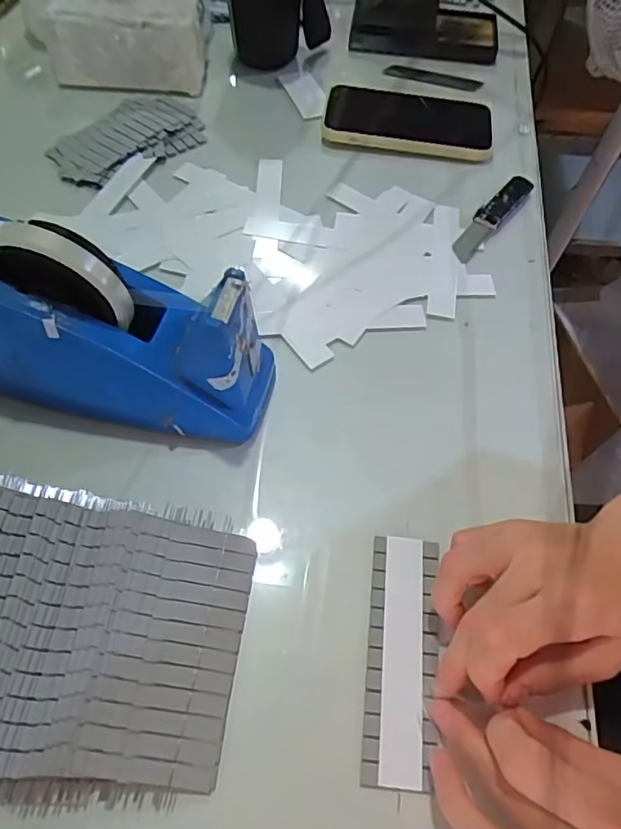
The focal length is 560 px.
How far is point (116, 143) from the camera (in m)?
0.506
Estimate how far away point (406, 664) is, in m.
0.302
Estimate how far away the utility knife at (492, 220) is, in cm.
47.5
